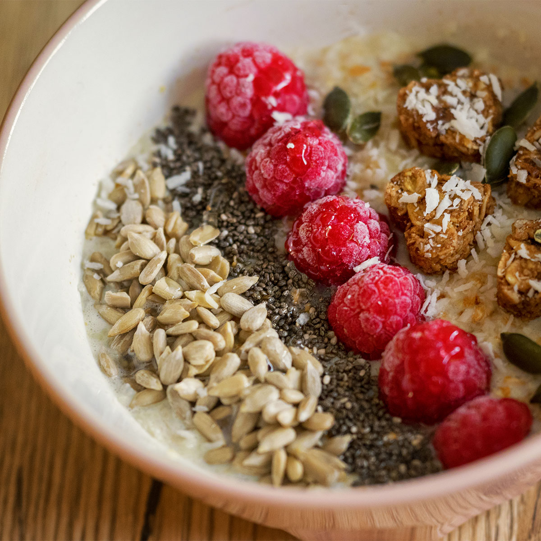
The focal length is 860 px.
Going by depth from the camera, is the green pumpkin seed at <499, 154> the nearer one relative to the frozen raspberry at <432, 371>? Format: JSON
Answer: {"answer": false}
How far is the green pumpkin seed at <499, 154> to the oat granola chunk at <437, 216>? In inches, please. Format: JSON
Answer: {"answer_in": 0.9}
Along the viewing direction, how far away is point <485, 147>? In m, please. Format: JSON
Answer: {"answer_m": 0.178}
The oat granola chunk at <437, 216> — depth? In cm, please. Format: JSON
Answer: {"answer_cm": 16.6}
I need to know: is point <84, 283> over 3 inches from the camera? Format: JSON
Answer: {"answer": true}
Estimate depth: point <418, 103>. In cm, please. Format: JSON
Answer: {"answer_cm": 18.1}
